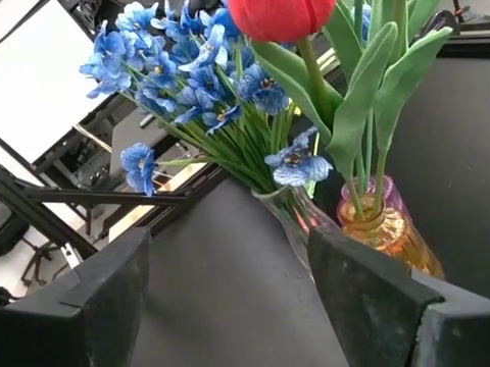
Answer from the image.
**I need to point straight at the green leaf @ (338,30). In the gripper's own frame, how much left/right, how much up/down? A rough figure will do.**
3 inches right, 3 inches up

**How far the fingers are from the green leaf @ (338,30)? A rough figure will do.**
6 inches

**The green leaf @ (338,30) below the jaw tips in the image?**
no

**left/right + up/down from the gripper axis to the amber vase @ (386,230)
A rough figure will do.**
5 inches right, 3 inches down

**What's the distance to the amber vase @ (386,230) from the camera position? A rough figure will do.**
10 inches

